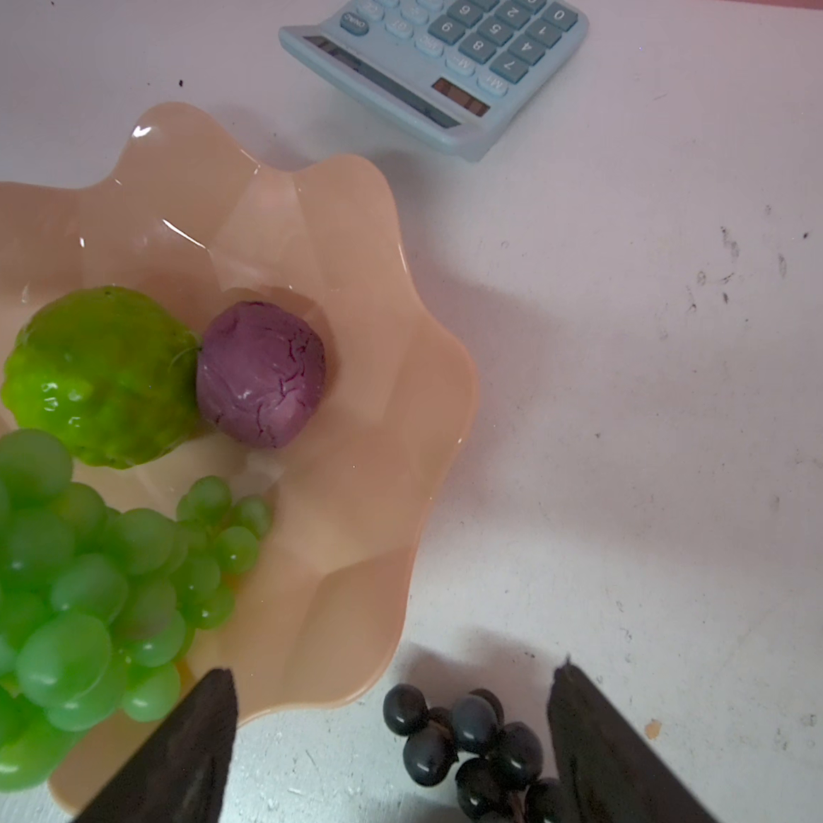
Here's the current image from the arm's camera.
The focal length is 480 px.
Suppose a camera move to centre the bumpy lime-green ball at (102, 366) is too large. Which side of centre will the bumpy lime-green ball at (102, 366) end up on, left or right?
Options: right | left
right
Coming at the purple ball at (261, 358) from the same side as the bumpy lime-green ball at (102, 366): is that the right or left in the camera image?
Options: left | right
left
